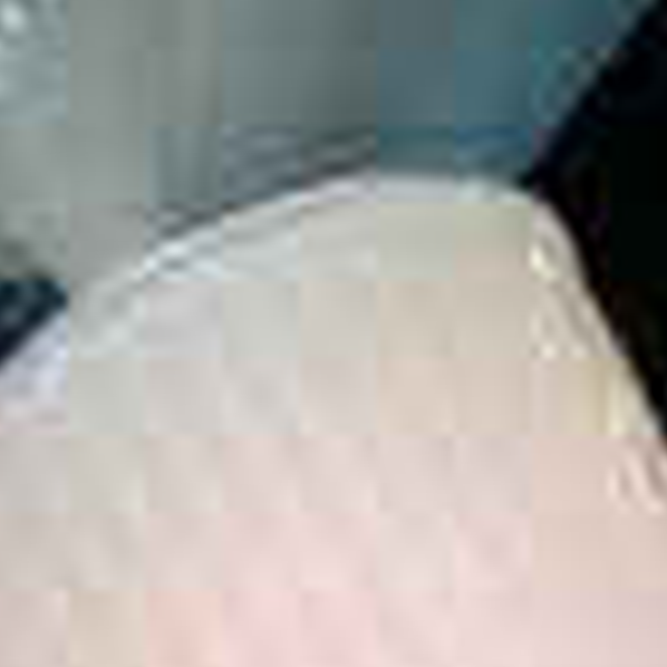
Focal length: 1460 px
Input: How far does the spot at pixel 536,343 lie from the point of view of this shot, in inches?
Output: 11.6
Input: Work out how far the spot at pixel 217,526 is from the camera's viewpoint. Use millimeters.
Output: 259
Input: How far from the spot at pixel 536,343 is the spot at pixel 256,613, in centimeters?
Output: 8.1
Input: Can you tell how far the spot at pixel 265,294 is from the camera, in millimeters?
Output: 268
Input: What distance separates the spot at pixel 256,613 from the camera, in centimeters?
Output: 25.8
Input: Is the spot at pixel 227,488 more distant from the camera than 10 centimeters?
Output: Yes.
